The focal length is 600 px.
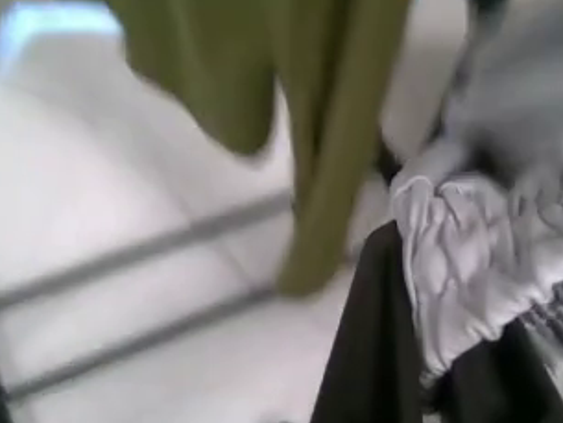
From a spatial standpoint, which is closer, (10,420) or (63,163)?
(10,420)

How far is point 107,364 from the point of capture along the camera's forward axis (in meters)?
0.894

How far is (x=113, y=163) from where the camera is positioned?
3.509ft

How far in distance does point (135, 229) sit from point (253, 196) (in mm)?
200

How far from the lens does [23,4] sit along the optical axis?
1154 mm

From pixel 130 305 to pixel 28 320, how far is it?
142 mm

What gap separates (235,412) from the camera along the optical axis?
2.850 ft

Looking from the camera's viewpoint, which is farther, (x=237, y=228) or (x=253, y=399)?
(x=237, y=228)

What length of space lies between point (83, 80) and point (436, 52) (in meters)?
0.693

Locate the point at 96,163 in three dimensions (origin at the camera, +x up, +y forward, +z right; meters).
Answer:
(0.078, 1.068, -0.304)

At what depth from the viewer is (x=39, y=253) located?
3.210 feet

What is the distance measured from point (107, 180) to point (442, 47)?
28.65 inches

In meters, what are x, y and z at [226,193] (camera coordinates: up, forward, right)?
(0.029, 1.055, -0.089)

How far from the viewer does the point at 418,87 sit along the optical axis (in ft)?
3.952

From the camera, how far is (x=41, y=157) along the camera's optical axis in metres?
1.067

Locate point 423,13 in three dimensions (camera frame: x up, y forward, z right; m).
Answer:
(0.429, 1.308, 0.313)

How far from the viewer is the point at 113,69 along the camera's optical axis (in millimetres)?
1164

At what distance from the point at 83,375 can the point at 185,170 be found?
0.376 m

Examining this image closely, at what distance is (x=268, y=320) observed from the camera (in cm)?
94.1

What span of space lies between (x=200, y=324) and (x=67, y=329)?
7.48 inches

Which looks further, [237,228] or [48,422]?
[237,228]
